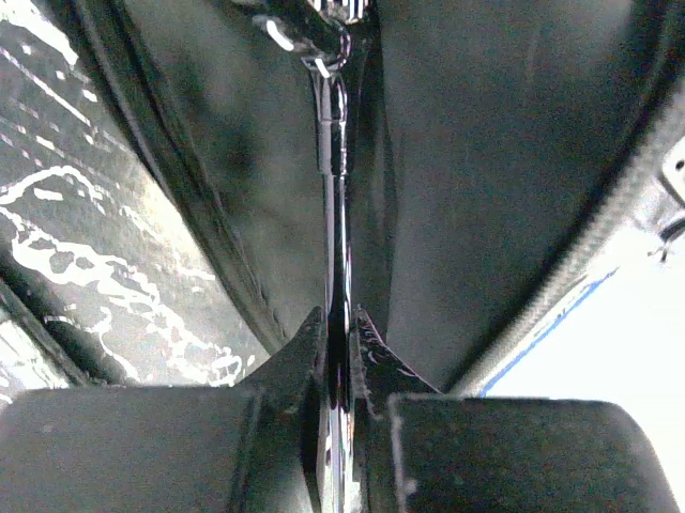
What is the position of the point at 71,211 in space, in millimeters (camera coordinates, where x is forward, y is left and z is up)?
(199, 131, 24)

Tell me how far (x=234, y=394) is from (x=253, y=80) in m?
0.211

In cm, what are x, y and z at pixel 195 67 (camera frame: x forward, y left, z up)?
(20.2, 7.2, 9.4)

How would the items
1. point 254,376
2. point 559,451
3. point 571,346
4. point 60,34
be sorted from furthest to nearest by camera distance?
point 571,346, point 60,34, point 254,376, point 559,451

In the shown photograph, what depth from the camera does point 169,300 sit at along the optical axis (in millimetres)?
232

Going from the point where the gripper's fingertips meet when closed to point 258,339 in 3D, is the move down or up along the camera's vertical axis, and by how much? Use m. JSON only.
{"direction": "down", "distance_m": 0.029}

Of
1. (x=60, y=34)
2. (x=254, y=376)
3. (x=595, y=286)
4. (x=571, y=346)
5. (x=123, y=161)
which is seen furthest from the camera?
(x=571, y=346)

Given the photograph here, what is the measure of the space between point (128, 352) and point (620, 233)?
31.6cm

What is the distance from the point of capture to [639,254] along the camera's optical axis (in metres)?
0.282

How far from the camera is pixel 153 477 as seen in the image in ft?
0.096

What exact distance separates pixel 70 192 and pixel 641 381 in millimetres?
437

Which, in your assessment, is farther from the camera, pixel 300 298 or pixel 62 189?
pixel 300 298

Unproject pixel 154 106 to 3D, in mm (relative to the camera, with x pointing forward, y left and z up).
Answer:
(196, 90, 73)

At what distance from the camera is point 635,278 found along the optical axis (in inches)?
11.51

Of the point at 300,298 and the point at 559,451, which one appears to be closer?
the point at 559,451

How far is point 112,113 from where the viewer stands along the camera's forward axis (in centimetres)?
18.3

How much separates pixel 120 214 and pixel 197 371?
109mm

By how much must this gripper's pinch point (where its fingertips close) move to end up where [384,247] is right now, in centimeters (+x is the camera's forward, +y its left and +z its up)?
(11.0, -2.7, 2.7)

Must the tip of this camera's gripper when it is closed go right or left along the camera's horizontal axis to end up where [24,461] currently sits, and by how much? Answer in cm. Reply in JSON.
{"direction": "left", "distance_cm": 2.1}

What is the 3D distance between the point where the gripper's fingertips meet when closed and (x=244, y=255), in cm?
10.5

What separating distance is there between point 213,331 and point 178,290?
0.113 feet

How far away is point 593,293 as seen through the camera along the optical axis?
0.291 m

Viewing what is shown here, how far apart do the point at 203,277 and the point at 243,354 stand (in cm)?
6.0

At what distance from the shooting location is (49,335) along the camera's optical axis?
227 millimetres

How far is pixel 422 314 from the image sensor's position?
262mm

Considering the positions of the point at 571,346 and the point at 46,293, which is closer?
the point at 46,293

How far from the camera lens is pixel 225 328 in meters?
0.249
